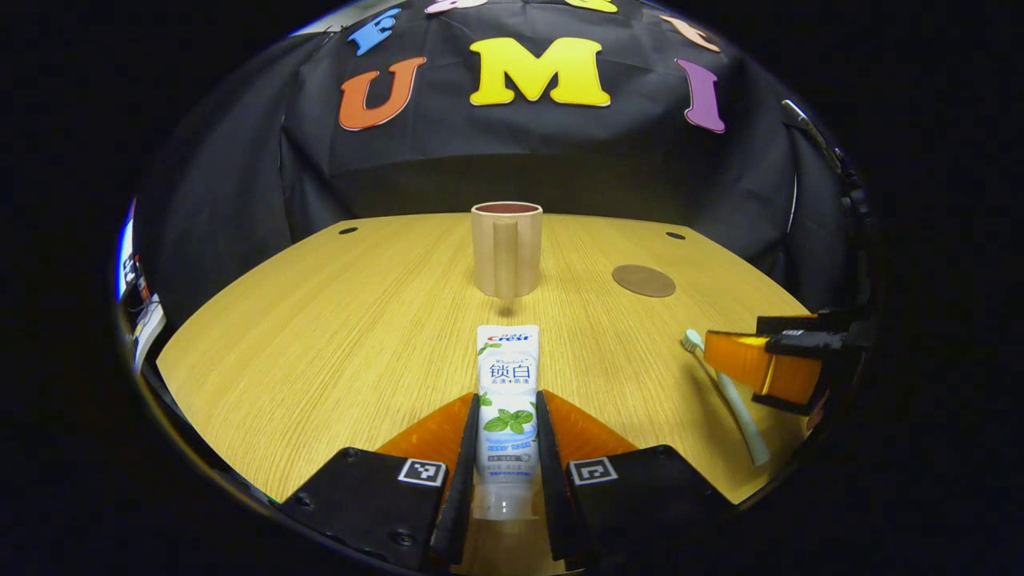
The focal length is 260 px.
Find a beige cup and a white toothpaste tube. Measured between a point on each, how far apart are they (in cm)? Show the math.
Beige cup: at (506, 221), depth ≈ 20.0 cm
White toothpaste tube: at (506, 342), depth ≈ 15.6 cm
Offset in the image plane ≈ 10.1 cm
Depth offset = 20.0 − 15.6 = 4.4 cm
Distance = √(offset in the image plane² + depth offset²) = √(10.1² + 4.4²) = 11.0 cm
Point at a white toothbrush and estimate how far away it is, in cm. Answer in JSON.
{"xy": [691, 342], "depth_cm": 17.8}
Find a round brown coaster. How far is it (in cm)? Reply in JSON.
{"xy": [638, 278], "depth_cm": 30.0}
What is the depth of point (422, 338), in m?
0.206
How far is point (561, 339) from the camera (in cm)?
20.7
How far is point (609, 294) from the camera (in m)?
0.270
